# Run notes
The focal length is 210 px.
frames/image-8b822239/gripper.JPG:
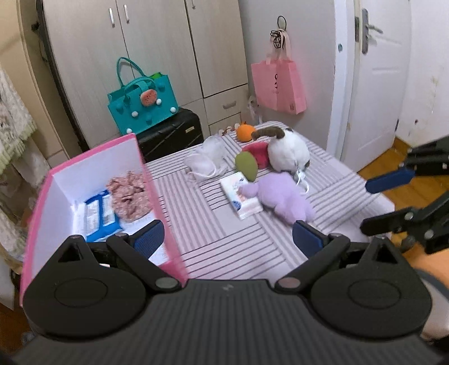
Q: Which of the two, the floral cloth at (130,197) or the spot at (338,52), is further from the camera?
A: The spot at (338,52)
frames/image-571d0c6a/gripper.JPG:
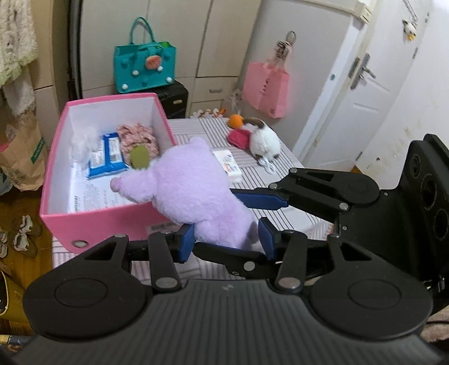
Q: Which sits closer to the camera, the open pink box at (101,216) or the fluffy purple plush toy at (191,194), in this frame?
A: The fluffy purple plush toy
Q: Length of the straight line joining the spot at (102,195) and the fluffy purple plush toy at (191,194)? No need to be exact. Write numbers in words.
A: Eleven inches
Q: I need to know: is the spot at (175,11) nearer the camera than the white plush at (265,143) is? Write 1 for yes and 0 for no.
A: 0
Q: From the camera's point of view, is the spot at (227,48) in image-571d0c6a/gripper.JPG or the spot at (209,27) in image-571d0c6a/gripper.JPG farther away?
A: The spot at (227,48) in image-571d0c6a/gripper.JPG
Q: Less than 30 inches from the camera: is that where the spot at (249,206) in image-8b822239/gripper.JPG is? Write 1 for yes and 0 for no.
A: 1
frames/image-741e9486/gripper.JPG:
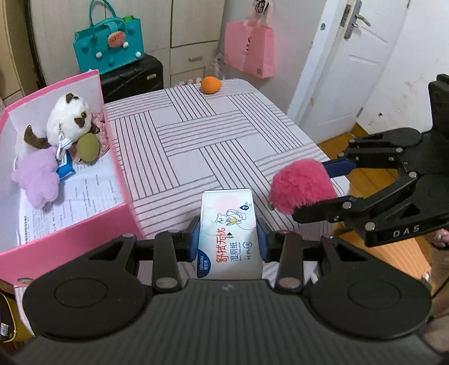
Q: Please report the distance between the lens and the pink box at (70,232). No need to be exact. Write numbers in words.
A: Five inches
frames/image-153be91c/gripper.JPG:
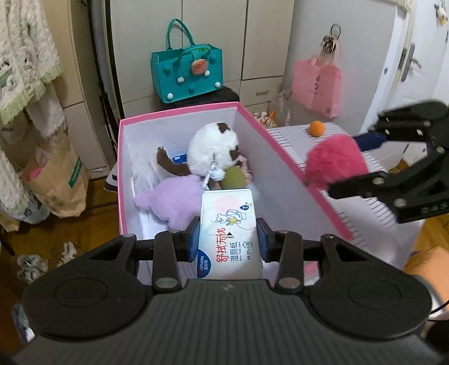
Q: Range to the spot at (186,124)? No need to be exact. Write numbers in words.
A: Fourteen inches
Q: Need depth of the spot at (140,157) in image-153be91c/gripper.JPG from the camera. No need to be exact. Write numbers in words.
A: Thirteen inches
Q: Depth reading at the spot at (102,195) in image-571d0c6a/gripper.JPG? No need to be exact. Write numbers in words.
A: Thirteen inches
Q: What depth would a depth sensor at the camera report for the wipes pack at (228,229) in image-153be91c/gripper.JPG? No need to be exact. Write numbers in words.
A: Six inches
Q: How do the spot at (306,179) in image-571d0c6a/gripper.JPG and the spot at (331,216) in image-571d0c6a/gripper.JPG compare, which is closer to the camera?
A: The spot at (331,216) in image-571d0c6a/gripper.JPG
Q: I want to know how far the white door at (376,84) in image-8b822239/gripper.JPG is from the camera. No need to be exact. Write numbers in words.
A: Thirty-three inches
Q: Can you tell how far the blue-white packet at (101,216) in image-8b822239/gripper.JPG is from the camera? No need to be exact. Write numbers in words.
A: Thirteen inches
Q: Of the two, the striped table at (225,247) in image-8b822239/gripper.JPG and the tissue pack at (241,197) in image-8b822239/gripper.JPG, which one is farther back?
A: The tissue pack
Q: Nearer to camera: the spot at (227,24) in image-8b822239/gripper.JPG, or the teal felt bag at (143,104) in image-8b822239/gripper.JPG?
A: The teal felt bag at (143,104) in image-8b822239/gripper.JPG
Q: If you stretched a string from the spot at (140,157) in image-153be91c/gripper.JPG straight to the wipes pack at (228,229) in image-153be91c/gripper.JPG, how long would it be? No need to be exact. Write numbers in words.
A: Ten inches
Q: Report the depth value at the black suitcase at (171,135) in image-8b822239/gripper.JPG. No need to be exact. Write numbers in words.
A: Thirty-seven inches
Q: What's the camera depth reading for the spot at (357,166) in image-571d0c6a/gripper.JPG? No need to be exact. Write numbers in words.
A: Sixty-six inches
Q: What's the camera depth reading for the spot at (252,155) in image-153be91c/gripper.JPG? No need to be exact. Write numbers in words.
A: Fourteen inches
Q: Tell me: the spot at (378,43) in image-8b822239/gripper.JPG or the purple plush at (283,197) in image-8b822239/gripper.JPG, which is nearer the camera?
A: The purple plush at (283,197) in image-8b822239/gripper.JPG
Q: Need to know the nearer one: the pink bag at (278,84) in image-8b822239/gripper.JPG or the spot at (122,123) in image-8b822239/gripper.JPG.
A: The spot at (122,123) in image-8b822239/gripper.JPG
